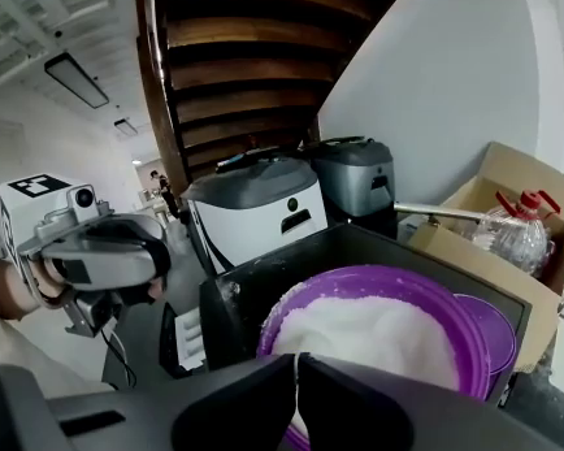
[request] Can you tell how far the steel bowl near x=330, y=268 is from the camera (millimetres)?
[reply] I don't see a steel bowl.
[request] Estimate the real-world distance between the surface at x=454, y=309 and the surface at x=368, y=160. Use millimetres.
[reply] 1093 millimetres
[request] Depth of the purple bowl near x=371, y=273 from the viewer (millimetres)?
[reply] 178 millimetres
